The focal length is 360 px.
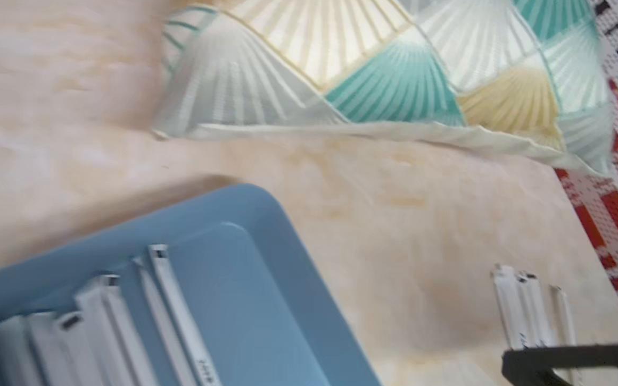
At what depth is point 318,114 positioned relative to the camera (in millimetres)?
227

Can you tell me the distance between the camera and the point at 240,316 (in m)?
0.230

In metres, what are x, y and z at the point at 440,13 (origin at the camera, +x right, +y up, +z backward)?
(0.080, 0.106, -0.250)

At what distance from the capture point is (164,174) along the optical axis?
0.818 ft

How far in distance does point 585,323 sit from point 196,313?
1.492ft

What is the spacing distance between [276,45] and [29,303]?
18.5 centimetres

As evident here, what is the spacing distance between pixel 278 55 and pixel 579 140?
298 millimetres

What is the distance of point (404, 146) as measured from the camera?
1.389ft

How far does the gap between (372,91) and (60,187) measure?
20.4 centimetres

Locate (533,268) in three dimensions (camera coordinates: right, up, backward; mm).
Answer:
(253, -83, -449)

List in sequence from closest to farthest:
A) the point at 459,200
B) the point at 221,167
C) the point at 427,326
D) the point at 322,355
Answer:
1. the point at 322,355
2. the point at 221,167
3. the point at 427,326
4. the point at 459,200

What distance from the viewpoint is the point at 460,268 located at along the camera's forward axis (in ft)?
1.246

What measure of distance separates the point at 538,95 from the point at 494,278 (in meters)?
0.177

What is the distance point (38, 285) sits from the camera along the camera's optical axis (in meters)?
0.165

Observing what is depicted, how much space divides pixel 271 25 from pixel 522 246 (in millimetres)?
401

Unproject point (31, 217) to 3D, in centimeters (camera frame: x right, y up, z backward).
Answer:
(-16.3, -1.3, -19.0)

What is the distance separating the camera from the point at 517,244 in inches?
17.93

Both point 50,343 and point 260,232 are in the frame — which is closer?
point 50,343

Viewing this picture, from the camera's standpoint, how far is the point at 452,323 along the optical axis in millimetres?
337

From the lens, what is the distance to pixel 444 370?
30.7 centimetres

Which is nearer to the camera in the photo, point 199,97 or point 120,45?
point 199,97

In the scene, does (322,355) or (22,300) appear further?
(322,355)

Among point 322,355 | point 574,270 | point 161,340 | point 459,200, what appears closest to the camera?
point 161,340
